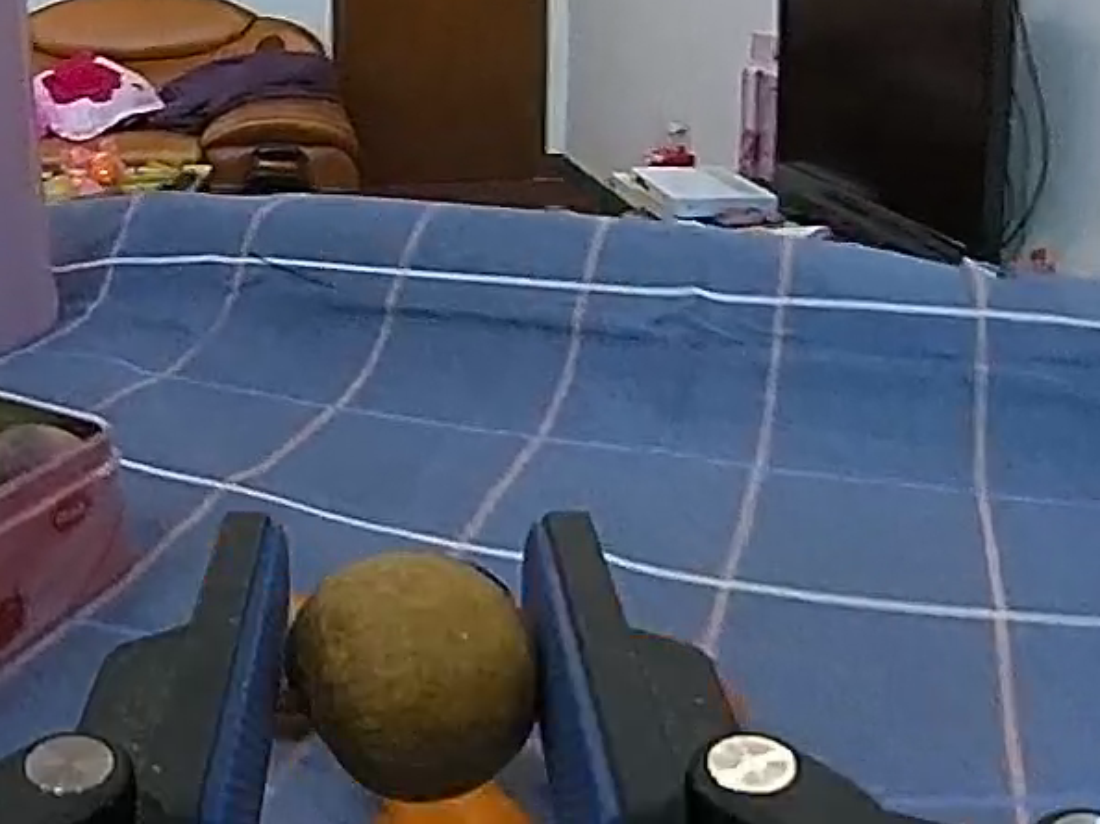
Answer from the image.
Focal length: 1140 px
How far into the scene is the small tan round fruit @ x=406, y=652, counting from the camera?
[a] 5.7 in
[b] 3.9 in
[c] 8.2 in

b

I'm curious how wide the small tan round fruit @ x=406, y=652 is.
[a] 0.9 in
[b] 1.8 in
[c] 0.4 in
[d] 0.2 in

a

